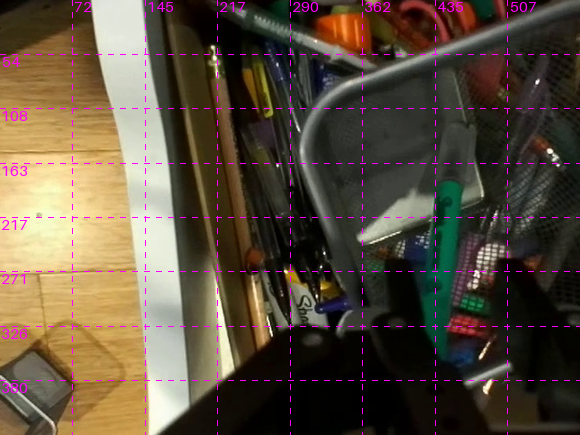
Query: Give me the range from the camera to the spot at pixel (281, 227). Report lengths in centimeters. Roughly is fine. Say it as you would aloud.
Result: twenty-eight centimetres
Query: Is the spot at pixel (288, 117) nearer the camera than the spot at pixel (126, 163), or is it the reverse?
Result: the spot at pixel (126, 163)
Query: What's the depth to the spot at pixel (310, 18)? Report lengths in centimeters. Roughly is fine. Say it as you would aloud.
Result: twenty-eight centimetres
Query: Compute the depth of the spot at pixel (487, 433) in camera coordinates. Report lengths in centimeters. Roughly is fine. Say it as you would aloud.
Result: eight centimetres
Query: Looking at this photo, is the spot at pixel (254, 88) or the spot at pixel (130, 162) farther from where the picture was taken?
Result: the spot at pixel (254, 88)
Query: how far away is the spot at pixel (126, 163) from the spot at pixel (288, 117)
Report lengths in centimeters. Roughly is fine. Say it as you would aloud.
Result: nine centimetres
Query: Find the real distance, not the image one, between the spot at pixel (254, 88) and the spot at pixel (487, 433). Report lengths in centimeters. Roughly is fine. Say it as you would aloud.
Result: twenty-four centimetres
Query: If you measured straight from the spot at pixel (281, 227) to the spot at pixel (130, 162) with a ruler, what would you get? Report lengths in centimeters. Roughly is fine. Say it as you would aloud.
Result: eight centimetres
